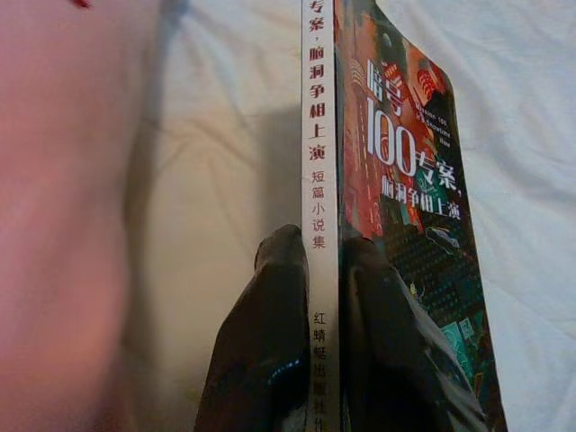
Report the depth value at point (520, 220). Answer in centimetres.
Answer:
About 20.5 cm
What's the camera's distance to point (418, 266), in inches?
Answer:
About 6.1 in
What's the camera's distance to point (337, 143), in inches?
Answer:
About 3.9 in
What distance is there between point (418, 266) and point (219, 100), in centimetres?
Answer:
About 14.5 cm
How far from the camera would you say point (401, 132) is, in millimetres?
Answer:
About 169 mm
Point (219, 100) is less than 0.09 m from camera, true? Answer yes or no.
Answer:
No
